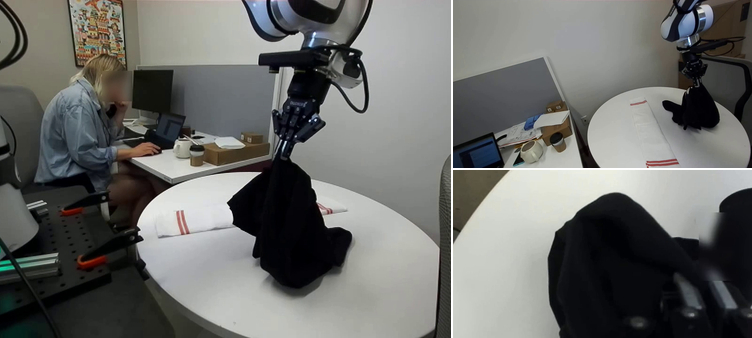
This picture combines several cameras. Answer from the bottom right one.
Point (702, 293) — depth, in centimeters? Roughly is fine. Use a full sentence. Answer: The z-distance from the camera to point (702, 293) is 15cm.
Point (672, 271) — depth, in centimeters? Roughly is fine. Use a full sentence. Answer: The z-distance from the camera to point (672, 271) is 17cm.
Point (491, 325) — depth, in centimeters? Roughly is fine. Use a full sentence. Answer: The z-distance from the camera to point (491, 325) is 45cm.
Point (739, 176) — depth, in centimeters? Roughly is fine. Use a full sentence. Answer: The z-distance from the camera to point (739, 176) is 43cm.
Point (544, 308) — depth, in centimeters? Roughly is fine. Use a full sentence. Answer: The z-distance from the camera to point (544, 308) is 45cm.
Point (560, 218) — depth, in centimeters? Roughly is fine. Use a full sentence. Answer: The z-distance from the camera to point (560, 218) is 45cm.
